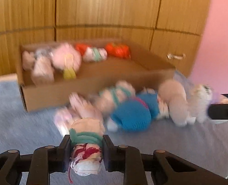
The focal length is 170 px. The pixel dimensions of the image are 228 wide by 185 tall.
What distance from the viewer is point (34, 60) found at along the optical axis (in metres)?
0.393

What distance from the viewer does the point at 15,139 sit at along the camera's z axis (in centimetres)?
21.6

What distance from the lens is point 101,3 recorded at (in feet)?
1.515

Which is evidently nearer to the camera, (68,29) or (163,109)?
(163,109)

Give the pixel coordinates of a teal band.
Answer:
(87,138)

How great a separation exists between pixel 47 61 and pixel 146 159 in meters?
0.325

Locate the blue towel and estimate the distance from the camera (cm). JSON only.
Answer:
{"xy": [15, 126], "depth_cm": 23.7}

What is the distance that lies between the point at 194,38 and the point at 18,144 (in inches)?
32.32

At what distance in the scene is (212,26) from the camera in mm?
700

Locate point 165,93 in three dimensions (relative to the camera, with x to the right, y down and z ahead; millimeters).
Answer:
(99, 2, 318)

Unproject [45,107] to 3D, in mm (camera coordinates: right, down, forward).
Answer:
(-116, 25, 272)

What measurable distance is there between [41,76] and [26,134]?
11.3 centimetres

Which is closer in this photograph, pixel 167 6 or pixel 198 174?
pixel 198 174

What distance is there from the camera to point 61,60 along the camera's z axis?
0.357 meters

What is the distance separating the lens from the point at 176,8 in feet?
1.946

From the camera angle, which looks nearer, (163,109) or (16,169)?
(16,169)

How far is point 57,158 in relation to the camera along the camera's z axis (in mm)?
91

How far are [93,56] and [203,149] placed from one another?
0.350 m

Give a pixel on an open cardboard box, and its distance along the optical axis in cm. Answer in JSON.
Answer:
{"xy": [88, 87], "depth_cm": 29.3}

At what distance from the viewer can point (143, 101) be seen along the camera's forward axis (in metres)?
0.271

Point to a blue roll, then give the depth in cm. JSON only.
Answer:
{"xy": [131, 115], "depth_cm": 25.0}
